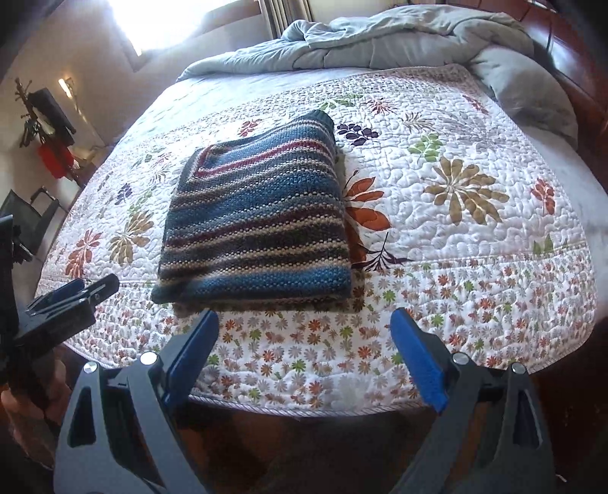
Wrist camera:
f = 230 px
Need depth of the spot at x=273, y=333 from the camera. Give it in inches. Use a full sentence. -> The spot at x=273, y=333 appears at a camera distance of 9.4 in.
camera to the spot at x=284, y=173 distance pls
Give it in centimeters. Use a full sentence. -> Looking through the camera, the spot at x=284, y=173 is about 24.2 cm away.
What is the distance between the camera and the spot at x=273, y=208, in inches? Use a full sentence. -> The spot at x=273, y=208 sits 9.3 in from the camera.
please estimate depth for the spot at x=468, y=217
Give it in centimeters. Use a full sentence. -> The spot at x=468, y=217 is at a depth of 24.9 cm.
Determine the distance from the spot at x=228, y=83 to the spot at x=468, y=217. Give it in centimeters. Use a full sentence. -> The distance of the spot at x=228, y=83 from the spot at x=468, y=217 is about 114.2 cm.
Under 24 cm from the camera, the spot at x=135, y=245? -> nope
